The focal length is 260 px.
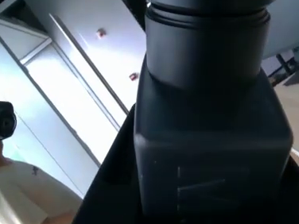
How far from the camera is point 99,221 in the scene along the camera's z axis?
6.9 centimetres

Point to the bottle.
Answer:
(206,133)

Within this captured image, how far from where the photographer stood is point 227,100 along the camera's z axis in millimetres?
65

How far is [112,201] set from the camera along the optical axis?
7.4 centimetres

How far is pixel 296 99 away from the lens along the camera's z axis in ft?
2.449

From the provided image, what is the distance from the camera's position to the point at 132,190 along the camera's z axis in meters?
0.077

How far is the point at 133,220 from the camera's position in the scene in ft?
0.226

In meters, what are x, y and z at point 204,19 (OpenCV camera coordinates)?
(0.013, -0.021, 0.059)

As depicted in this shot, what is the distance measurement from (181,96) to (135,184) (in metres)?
0.031

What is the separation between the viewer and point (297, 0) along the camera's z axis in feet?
2.759

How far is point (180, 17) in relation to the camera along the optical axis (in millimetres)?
61

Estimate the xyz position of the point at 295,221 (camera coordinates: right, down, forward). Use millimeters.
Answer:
(39, 30, 66)

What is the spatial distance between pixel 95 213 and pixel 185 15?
0.056 meters
